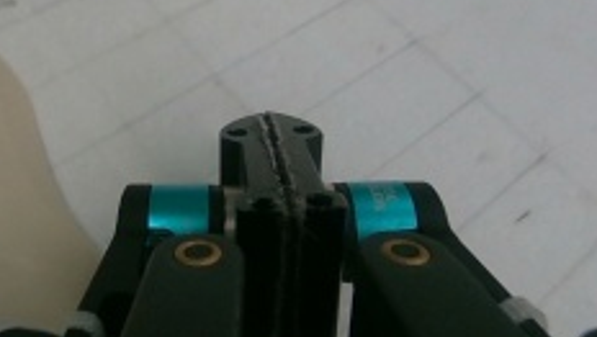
Checking: how far is the surface at 24,93 from my camera right now? Answer: 10.9 cm
Checking: how far is the surface at 34,312 from my camera right now? Answer: 8.5 cm
Checking: how far is the surface at 384,237 from my camera right now? Answer: 7.3 cm
Checking: how far is the surface at 140,106 from my camera right now? Answer: 11.8 cm
Checking: how far is the surface at 11,219 from my camera right now? Answer: 9.0 cm
Checking: how far is the surface at 245,11 from my camera right now? Answer: 13.7 cm
Camera-to-surface at 577,75 range? Answer: 14.9 cm
